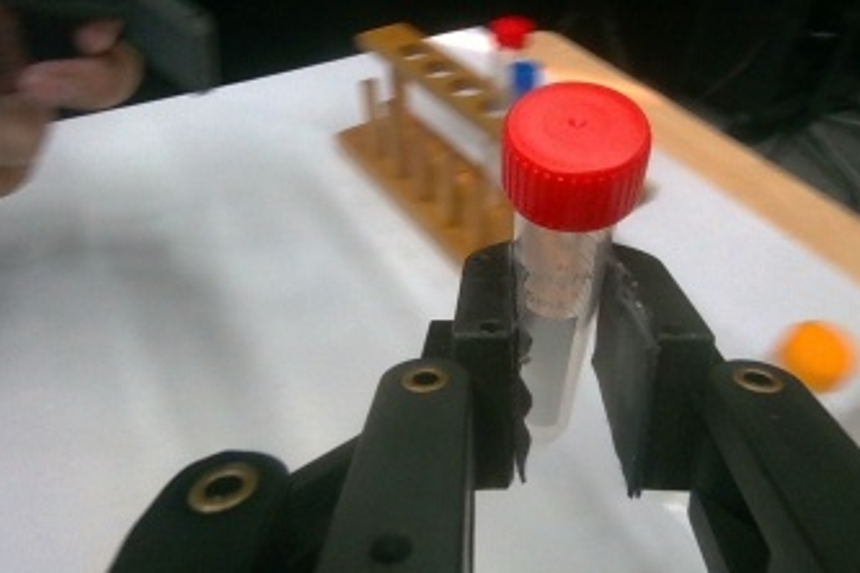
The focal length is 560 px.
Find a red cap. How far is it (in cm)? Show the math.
Location: (577, 132)
Edge pixels: (575, 83), (575, 231)
Apparent span = 231 - 83 = 148 px
True span ≈ 1.8 cm
Distance from the camera = focal length · true span / apparent span = 560 · 1.8 / 148 = 6.8 cm
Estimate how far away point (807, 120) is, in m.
1.587
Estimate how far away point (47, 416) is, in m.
0.270
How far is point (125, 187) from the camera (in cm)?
39.4
